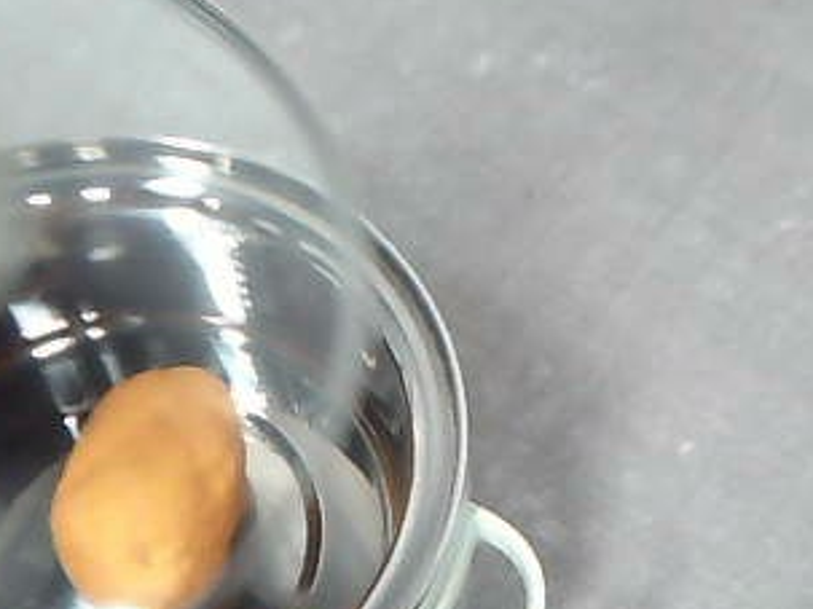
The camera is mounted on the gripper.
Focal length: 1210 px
To drag the orange-brown potato toward the middle of the image, which side of it do you hold, left or right?
right

Pulling the orange-brown potato to centre it in the picture: is the leading edge its left or right side?
right

